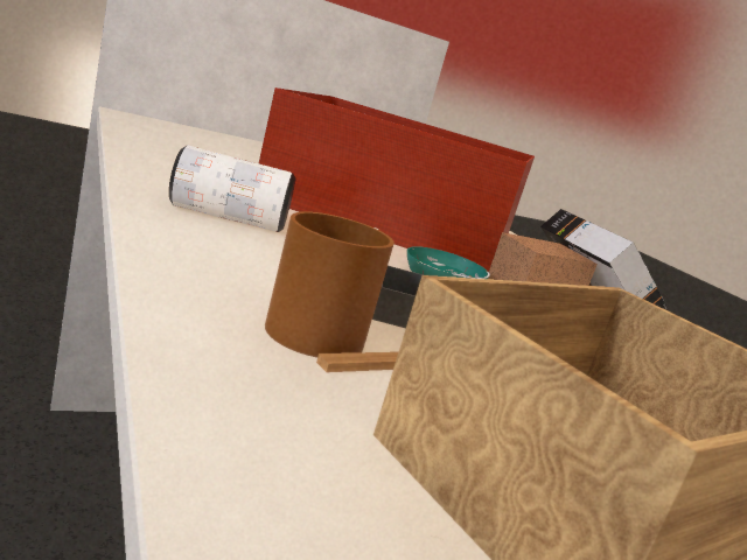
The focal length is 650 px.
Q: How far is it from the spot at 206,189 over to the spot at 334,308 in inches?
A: 12 inches
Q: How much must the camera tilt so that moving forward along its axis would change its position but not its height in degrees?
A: 17°
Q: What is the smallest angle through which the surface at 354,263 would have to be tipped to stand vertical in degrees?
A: 0°
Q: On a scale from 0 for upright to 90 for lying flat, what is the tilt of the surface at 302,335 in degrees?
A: 0°
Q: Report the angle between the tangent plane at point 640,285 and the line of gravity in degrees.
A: 0°
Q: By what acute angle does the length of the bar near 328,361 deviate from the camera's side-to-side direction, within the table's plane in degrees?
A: 33°
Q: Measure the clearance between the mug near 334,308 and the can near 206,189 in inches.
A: 6 inches
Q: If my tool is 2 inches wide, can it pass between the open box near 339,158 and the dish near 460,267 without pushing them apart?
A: no
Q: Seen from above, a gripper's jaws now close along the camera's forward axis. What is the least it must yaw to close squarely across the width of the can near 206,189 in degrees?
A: 2°
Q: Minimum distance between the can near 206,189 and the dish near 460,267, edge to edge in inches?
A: 5 inches
